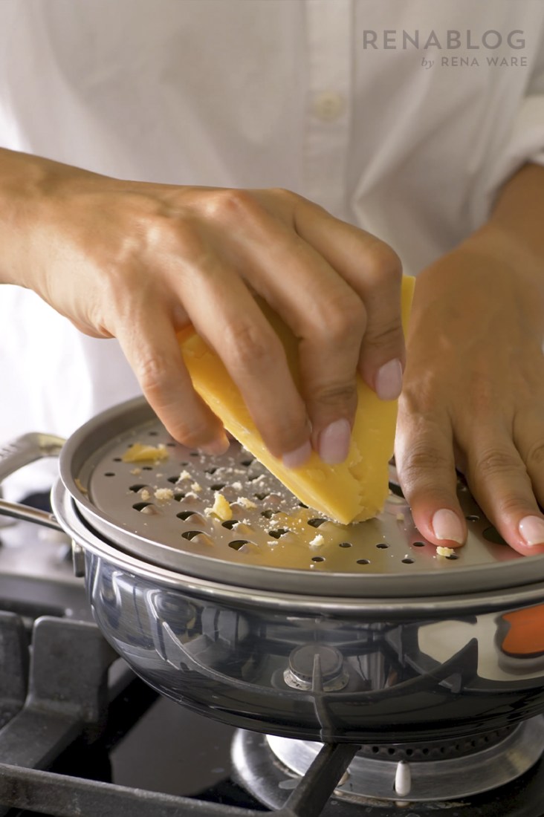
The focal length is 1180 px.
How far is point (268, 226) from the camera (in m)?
0.372
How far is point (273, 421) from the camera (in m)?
0.378
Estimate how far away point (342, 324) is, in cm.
36.9
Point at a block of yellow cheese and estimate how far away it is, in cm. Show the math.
Position in the image: (313, 477)
Edges: (178, 335), (387, 487)
Size in the image = √((387 − 178)² + (487 − 335)²) = 258 px
True size ≈ 9.0 cm
Distance from the camera = focal length × true size ÷ size in the image = 1180 × 9.0 ÷ 258 = 41.2 cm
